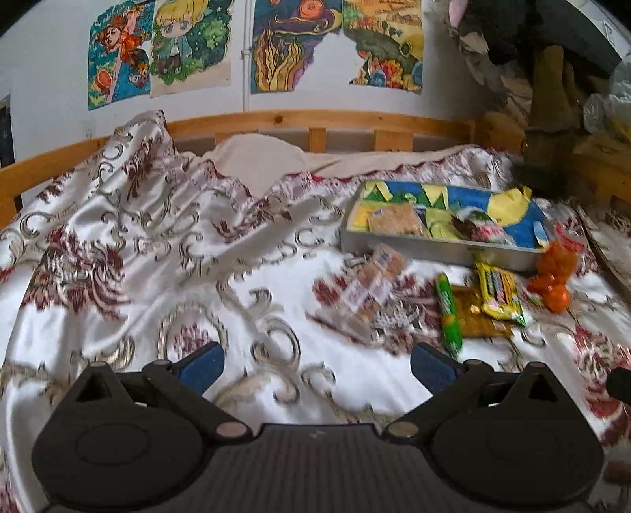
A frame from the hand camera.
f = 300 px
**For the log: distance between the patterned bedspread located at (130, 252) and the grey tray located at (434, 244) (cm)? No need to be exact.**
41

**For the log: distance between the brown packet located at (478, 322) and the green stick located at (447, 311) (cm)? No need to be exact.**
4

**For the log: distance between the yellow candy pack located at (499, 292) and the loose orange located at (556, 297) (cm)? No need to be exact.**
8

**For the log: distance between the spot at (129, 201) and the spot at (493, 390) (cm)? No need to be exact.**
55

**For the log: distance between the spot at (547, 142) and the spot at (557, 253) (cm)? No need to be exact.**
31

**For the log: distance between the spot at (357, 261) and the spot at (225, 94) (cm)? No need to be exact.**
68

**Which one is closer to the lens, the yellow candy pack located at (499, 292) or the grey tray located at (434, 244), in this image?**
yellow candy pack

